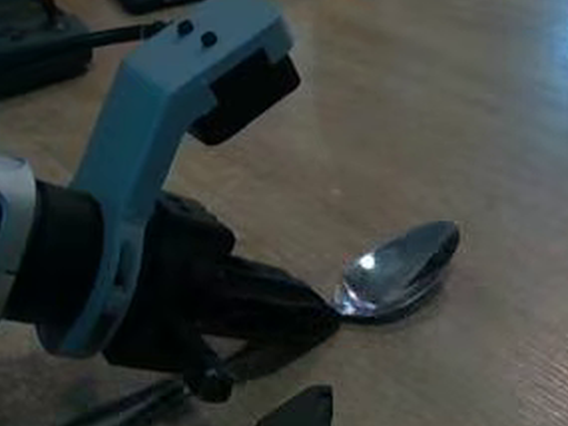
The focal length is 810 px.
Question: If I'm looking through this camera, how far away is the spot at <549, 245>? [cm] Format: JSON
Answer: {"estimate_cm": 37}

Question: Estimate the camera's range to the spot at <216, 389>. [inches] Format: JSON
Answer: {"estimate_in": 11}

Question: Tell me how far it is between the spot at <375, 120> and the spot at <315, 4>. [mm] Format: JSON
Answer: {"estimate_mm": 194}

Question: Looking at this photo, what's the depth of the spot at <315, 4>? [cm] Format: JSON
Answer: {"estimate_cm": 64}

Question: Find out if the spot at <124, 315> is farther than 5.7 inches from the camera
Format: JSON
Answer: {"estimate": true}

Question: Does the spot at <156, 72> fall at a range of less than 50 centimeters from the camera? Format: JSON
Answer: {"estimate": true}

